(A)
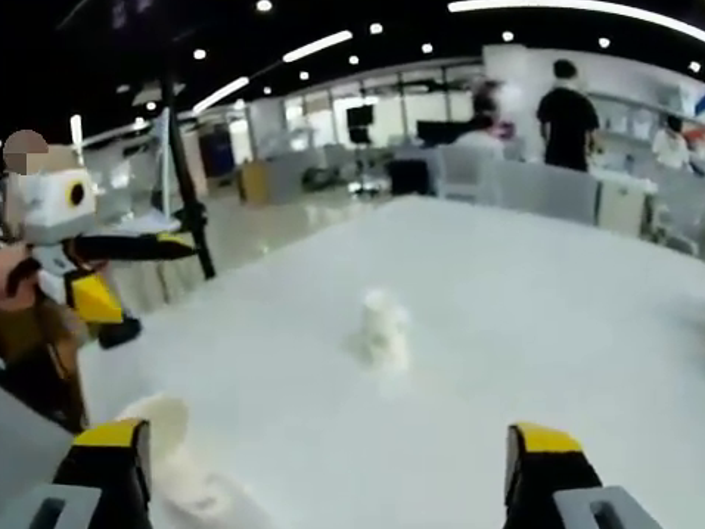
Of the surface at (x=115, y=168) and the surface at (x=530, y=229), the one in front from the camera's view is the surface at (x=530, y=229).
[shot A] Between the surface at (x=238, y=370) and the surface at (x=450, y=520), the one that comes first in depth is the surface at (x=450, y=520).
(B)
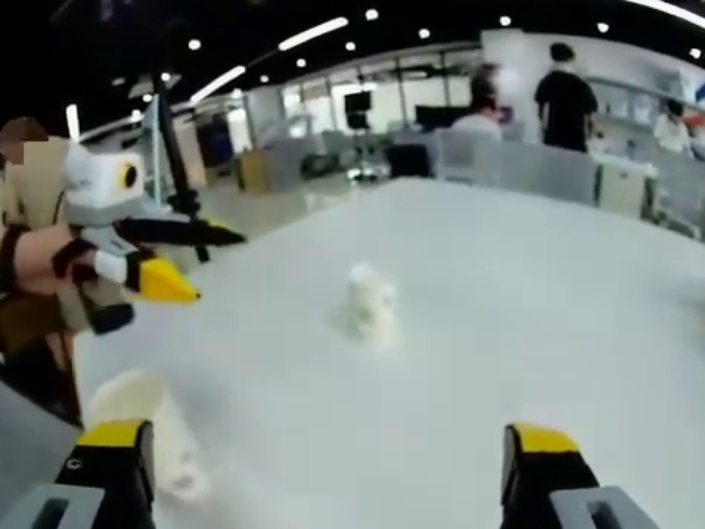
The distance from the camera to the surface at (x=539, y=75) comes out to 342.7 cm.
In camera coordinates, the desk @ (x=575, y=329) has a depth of 33.4 cm.
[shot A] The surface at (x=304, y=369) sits 38.2 cm from the camera.
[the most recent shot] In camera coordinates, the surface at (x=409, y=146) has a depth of 442.3 cm.
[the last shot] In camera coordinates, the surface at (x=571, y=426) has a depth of 21.5 cm.
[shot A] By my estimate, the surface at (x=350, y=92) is 557.2 cm from the camera.
